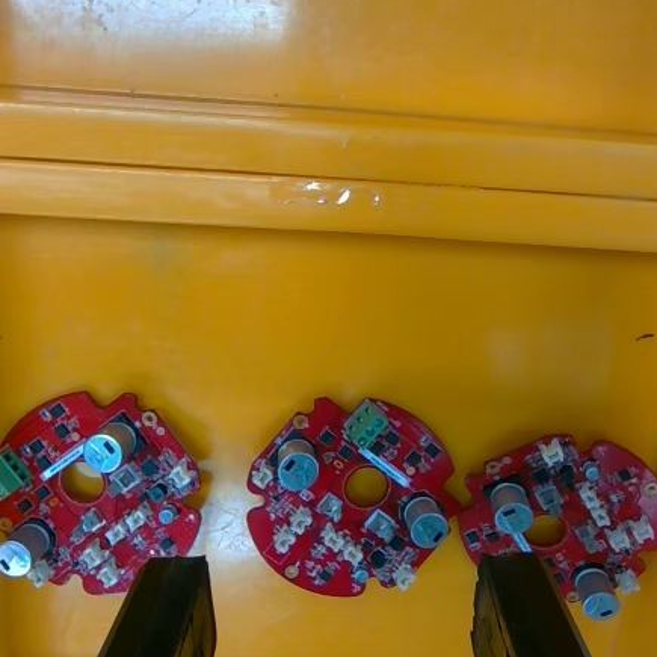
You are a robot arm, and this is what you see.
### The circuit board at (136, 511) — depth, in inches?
10

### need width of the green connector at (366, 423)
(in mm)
17

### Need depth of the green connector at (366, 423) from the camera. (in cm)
25

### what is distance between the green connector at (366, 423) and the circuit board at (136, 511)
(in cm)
10

